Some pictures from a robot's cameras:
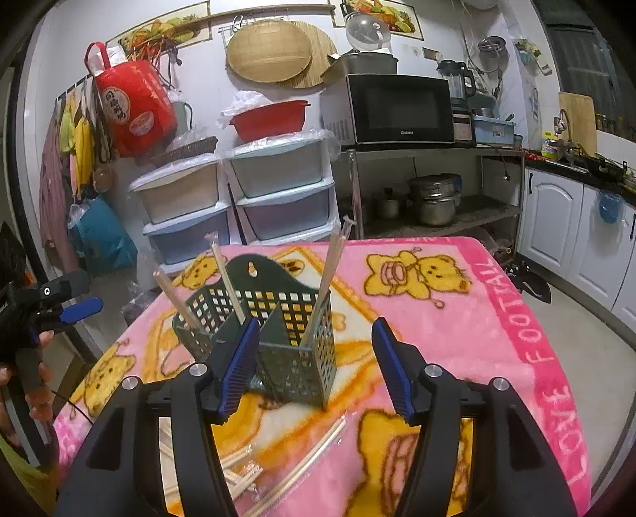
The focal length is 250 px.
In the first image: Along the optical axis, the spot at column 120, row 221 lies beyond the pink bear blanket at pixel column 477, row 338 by 602 mm.
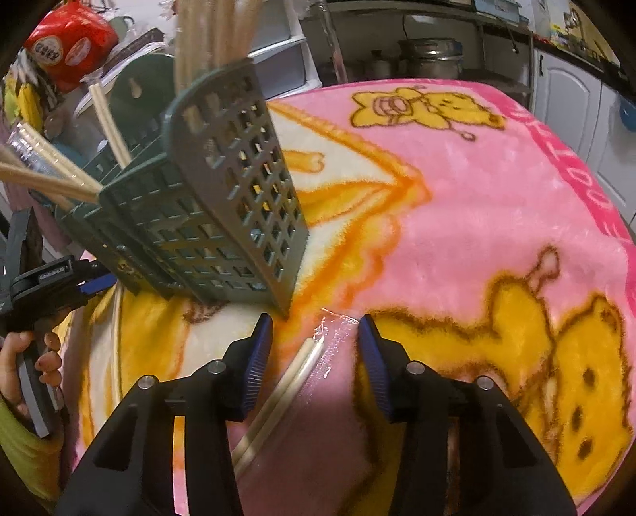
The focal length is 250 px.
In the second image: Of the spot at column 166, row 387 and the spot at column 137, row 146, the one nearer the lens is the spot at column 166, row 387.
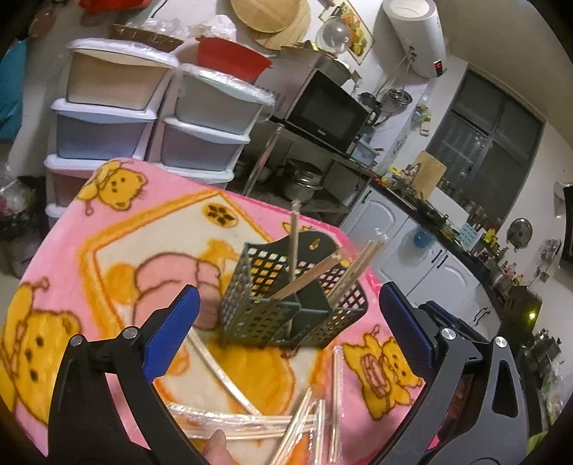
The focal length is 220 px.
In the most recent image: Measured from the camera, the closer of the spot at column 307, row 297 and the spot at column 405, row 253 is the spot at column 307, row 297.
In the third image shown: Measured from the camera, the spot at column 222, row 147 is 722 mm away.
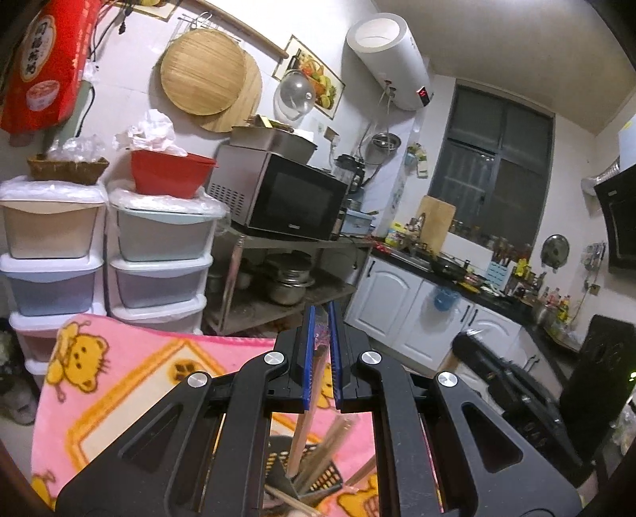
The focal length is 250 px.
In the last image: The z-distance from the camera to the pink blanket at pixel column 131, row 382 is 321 mm.
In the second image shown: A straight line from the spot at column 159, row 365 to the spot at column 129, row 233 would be 96 mm long.
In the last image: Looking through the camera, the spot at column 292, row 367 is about 74 mm away.
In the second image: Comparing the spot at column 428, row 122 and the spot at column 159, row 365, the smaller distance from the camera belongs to the spot at column 159, row 365.
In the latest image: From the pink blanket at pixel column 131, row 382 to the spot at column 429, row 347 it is 1719 mm.
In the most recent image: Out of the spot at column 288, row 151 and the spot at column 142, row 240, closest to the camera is the spot at column 142, row 240.
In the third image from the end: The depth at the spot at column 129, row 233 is 100 mm.
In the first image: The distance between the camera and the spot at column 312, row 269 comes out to 532 mm.
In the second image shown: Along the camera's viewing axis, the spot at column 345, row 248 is 152 mm out.
